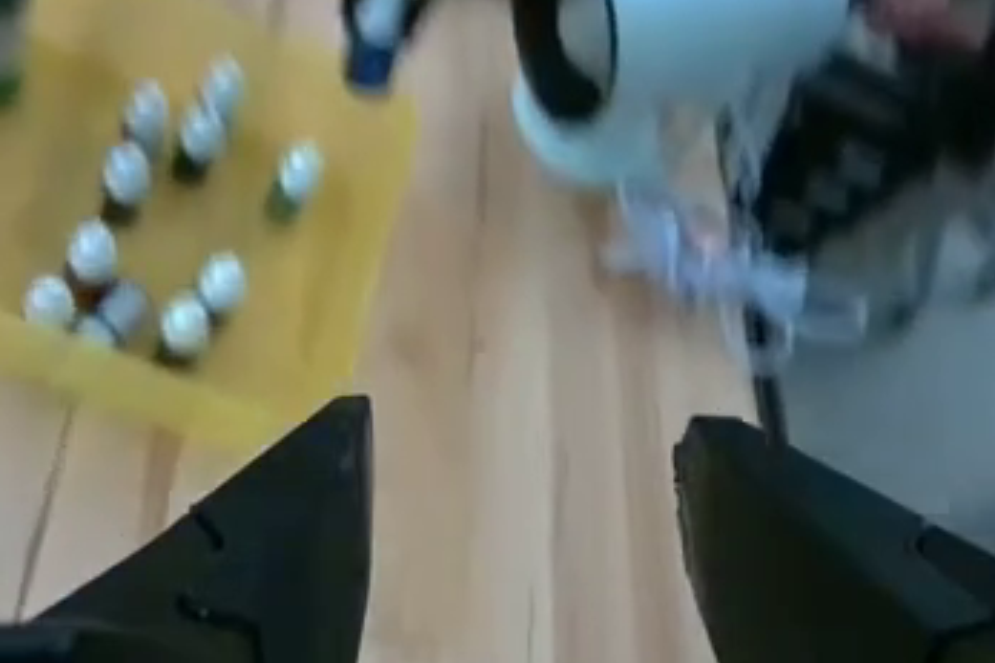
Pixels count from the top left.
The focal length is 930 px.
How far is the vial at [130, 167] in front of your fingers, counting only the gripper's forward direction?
28.8 cm ahead.
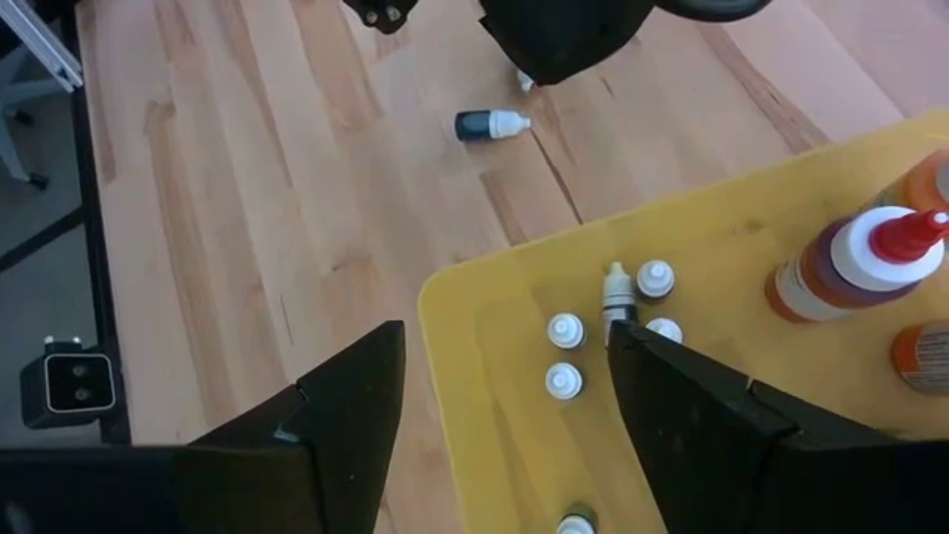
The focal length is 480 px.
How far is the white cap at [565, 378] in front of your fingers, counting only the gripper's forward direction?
10.6 cm ahead.
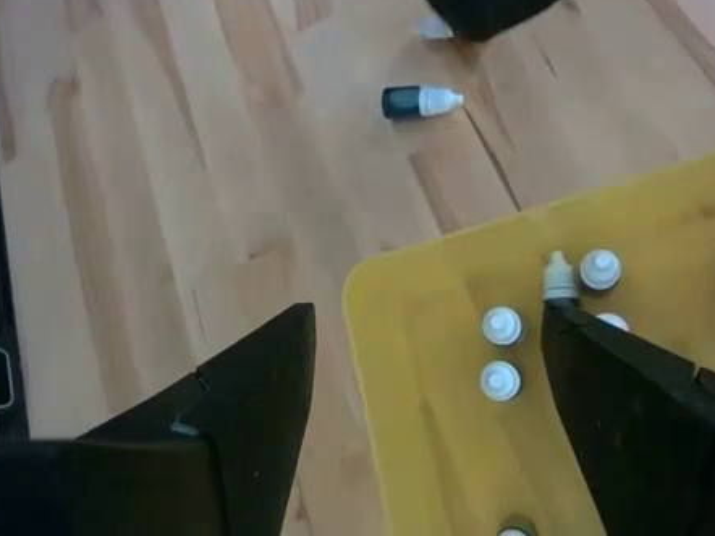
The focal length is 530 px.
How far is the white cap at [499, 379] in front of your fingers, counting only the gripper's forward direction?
10.4 cm ahead.
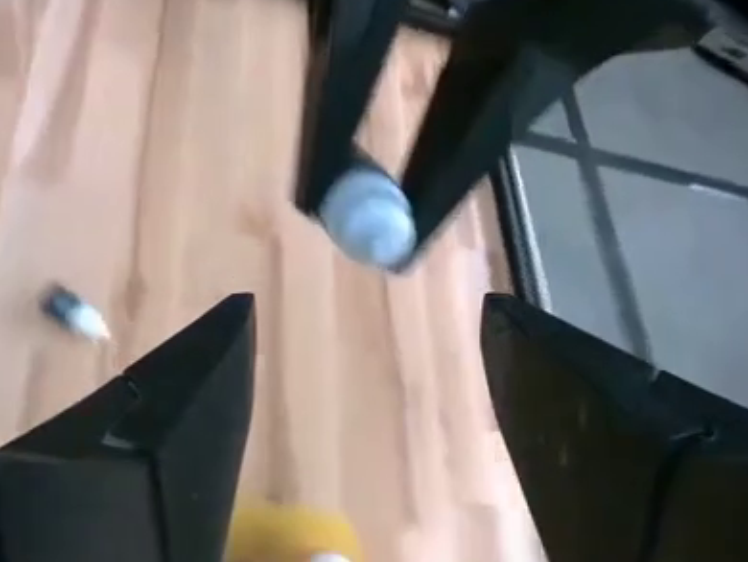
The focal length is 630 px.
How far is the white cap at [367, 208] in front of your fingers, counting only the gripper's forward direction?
2.5 cm ahead.
